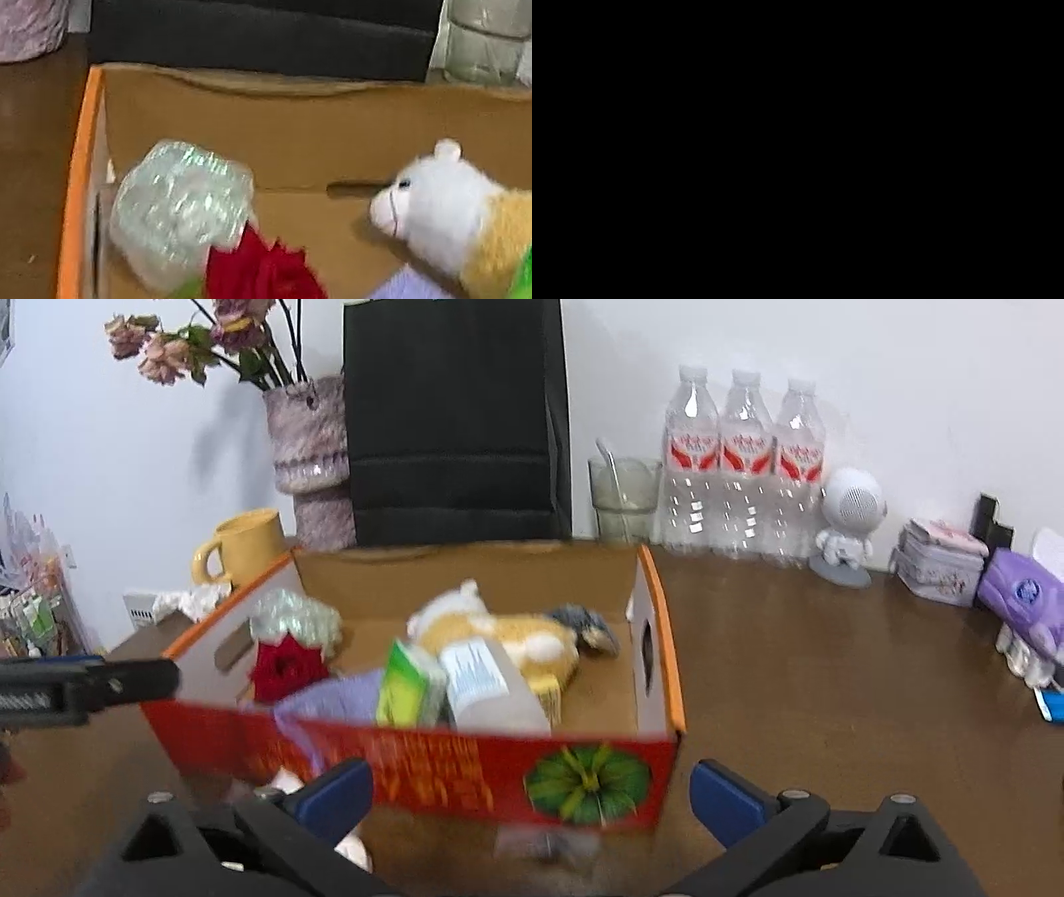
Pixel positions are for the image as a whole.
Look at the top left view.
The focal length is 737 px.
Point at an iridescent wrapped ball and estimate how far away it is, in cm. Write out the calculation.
Location: (181, 210)
Edges: (132, 272), (219, 155)
Size in pixels = √((219 − 132)² + (272 − 155)²) = 146 px
True size ≈ 6.3 cm
Depth = focal length × true size ÷ size in pixels = 737 × 6.3 ÷ 146 = 31.8 cm
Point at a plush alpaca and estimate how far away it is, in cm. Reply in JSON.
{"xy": [481, 220], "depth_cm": 32.6}
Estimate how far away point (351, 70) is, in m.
0.545
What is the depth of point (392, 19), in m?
0.529
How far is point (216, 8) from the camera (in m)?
0.519
